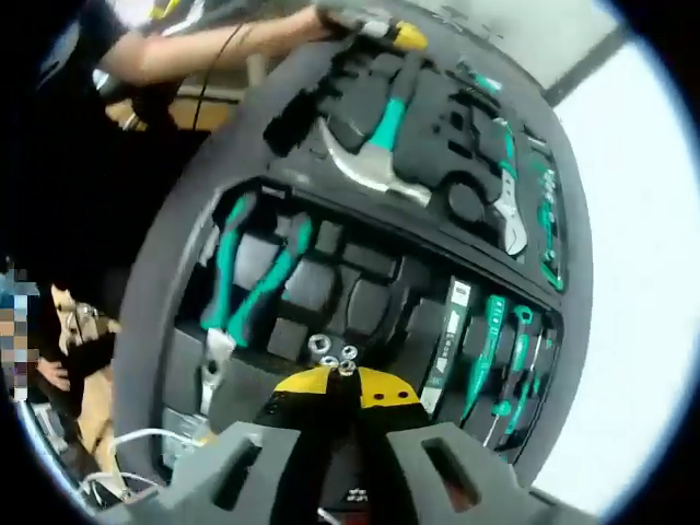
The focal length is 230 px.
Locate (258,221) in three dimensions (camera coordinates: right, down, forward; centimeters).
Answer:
(-6.8, -3.0, 16.5)

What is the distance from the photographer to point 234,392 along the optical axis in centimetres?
11.5

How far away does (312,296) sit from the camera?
137mm

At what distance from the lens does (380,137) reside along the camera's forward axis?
0.17 metres

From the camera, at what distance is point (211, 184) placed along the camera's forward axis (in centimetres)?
17.1

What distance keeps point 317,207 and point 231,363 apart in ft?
0.38

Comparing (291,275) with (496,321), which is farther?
(496,321)

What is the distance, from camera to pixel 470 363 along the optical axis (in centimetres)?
15.2

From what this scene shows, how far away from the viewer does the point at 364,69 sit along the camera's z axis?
209mm

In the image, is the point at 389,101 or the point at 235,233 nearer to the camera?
the point at 235,233

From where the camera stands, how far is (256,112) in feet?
0.63

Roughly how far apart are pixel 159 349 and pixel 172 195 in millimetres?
137

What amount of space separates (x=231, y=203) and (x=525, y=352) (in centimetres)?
28.0

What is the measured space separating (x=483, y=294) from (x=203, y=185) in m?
0.26

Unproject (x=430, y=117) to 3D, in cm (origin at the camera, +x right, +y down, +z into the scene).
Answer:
(8.1, -14.0, 18.4)

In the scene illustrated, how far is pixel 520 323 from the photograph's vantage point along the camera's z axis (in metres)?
0.17

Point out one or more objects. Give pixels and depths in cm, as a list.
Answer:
- adjustable wrench (509, 208): 18.4 cm
- hammer (372, 153): 16.6 cm

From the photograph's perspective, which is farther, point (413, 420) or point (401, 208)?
point (401, 208)
